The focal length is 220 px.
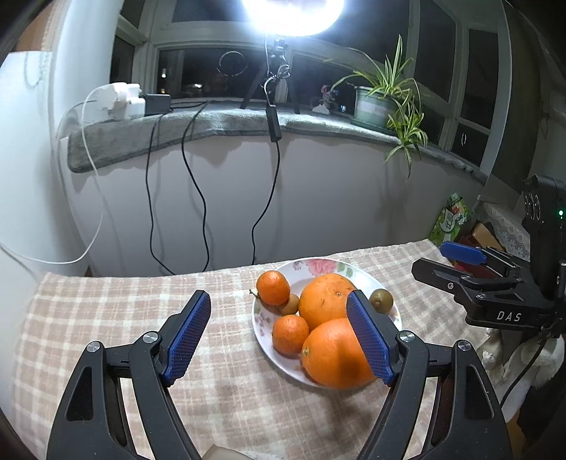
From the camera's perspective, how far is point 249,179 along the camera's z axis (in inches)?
16.64

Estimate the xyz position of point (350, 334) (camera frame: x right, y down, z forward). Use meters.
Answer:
(0.055, 0.076, 0.148)

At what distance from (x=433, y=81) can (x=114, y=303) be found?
2.109 m

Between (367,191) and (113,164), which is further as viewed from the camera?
(367,191)

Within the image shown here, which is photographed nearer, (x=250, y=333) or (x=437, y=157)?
(x=250, y=333)

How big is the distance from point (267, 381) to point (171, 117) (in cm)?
40.6

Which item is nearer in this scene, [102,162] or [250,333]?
[250,333]

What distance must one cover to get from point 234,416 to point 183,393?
0.054 m

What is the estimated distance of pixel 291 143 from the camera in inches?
15.71

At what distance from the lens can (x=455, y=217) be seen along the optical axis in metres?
0.614

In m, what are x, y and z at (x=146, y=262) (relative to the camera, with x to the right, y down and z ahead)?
(-0.319, 0.064, 0.455)

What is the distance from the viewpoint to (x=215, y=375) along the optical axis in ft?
0.590

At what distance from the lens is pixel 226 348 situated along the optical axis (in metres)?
0.208

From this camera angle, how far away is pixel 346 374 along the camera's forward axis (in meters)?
0.134

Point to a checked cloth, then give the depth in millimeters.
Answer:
(106, 318), 194 millimeters

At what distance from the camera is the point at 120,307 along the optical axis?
0.214 meters

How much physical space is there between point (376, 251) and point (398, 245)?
0.225ft

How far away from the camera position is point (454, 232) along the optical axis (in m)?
0.639
